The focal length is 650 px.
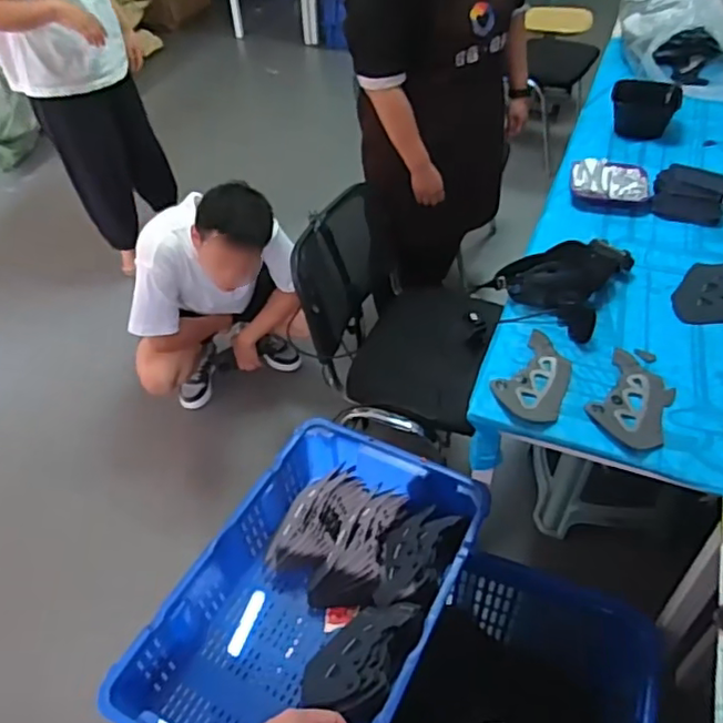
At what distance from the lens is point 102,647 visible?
5.578 ft

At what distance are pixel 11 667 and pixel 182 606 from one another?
0.780 m

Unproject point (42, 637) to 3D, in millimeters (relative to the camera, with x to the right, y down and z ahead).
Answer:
(-827, 715, 1694)

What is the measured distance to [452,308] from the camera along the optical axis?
218.5 cm

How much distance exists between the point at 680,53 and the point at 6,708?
292.2 centimetres

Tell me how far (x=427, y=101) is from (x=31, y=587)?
1.694 metres

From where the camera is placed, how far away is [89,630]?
67.93 inches

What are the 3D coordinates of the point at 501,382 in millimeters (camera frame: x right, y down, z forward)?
(260, 38, 1213)

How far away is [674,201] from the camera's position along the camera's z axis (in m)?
1.631

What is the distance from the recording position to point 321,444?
1447 millimetres

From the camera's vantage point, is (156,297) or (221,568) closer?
(221,568)

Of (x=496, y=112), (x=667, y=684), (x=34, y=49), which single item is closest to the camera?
(x=667, y=684)

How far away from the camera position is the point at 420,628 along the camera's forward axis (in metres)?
1.153

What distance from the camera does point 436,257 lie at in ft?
7.290

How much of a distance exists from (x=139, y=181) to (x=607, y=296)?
6.253ft

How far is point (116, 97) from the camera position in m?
2.337

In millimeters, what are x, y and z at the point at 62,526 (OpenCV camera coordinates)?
(-875, 482, 1913)

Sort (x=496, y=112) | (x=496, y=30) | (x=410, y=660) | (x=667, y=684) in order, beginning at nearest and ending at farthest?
(x=410, y=660) → (x=667, y=684) → (x=496, y=30) → (x=496, y=112)

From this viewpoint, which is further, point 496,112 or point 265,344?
point 265,344

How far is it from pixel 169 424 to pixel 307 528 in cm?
100.8

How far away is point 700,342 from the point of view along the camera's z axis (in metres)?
1.303

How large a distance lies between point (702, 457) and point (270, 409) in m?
1.449

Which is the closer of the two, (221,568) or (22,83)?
(221,568)
